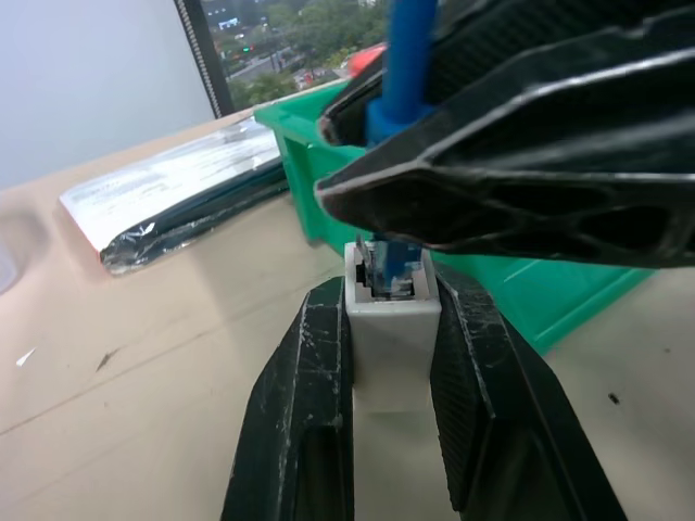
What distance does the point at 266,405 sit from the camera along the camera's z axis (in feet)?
0.20

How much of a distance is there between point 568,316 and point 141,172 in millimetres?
337

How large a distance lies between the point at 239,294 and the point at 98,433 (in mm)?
95

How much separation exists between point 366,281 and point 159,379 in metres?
0.15

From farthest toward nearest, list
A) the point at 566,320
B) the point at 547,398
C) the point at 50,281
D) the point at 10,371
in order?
the point at 50,281
the point at 10,371
the point at 566,320
the point at 547,398

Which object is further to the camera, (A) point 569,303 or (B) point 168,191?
(B) point 168,191

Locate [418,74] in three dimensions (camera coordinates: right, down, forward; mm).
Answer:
(10, -27, 60)

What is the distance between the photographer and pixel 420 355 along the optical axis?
0.08 metres

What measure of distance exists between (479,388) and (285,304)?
176 mm

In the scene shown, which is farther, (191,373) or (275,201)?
(275,201)

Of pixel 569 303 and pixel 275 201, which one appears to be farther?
pixel 275 201

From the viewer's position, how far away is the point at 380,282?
0.256 feet

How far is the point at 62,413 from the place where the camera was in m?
0.19

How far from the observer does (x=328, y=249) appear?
0.26 m

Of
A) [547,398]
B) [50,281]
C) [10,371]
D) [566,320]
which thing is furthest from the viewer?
[50,281]

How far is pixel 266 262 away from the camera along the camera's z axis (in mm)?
264

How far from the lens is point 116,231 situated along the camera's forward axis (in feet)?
0.89

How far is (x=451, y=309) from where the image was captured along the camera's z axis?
72 mm

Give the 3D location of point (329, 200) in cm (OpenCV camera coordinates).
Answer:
(-0.3, -0.9, 6.3)

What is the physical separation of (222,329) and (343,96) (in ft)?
0.56

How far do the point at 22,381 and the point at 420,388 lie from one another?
21.8cm

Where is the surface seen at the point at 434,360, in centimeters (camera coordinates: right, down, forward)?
(1.6, 1.8, 7.8)

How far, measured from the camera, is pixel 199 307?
0.777 ft
